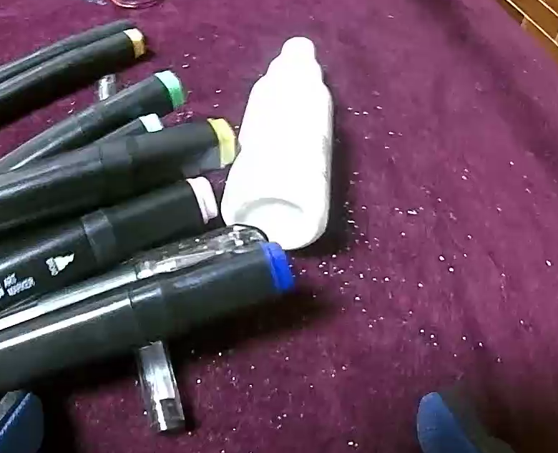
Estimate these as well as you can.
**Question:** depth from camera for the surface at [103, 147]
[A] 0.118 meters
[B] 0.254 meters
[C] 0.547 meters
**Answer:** [A]

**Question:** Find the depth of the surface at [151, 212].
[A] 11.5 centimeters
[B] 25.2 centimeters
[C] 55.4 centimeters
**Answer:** [A]

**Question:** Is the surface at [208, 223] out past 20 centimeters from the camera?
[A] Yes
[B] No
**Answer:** [B]

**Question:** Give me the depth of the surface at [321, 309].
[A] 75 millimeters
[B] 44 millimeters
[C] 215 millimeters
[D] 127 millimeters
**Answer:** [D]

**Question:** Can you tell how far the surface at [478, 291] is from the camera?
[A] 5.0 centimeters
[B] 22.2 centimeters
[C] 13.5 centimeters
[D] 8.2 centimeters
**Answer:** [C]

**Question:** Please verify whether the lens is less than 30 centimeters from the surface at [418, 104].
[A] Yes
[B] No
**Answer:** [A]

